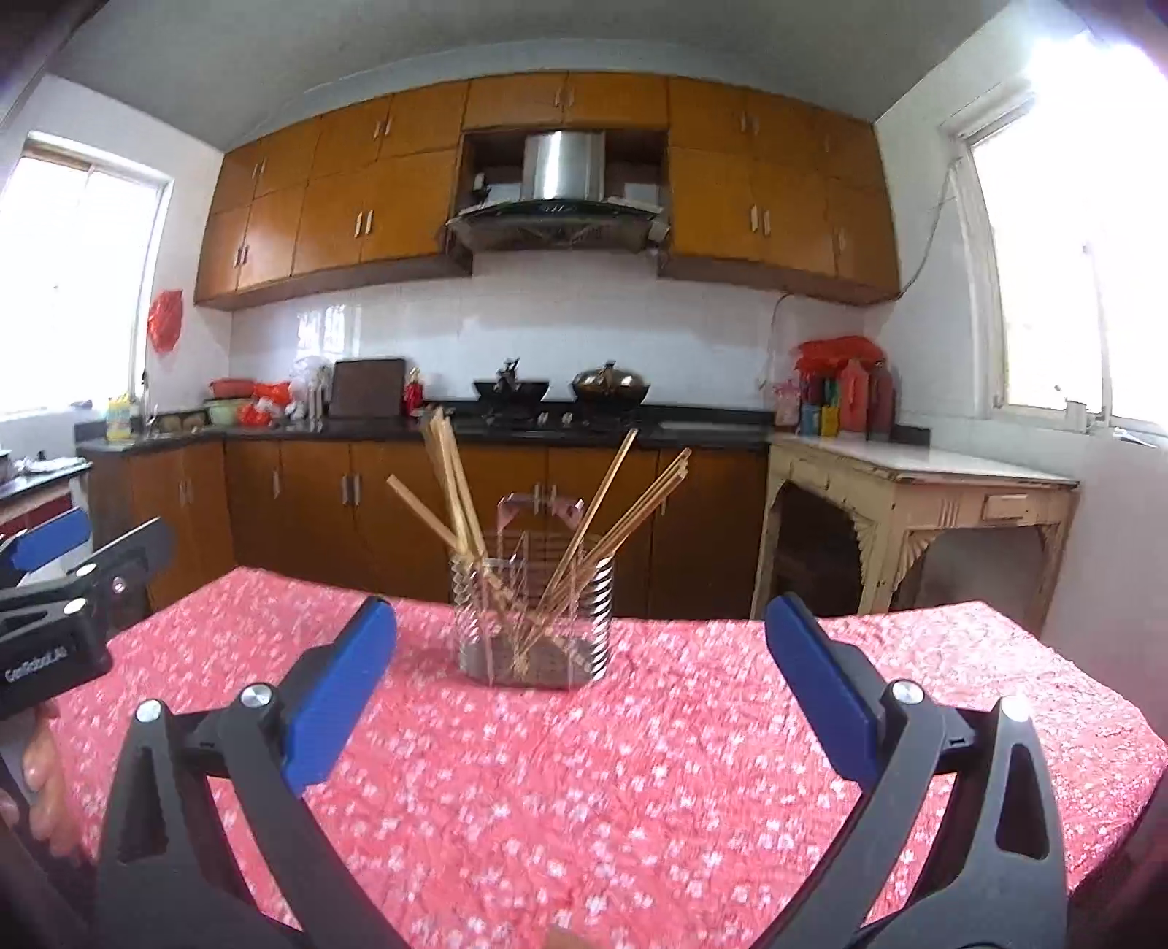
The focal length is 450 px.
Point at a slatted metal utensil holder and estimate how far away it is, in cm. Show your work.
Pixel: (509, 644)
Endpoints: (452, 590), (612, 590)
Span in pixels = 612 - 452 = 160 px
Real span ≈ 14.6 cm
Depth = focal length · real span / span in pixels = 450 · 14.6 / 160 = 41.1 cm
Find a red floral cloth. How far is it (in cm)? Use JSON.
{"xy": [666, 802], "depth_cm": 24.5}
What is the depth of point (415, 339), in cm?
196.1
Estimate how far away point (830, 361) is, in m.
1.687
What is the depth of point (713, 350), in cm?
192.9
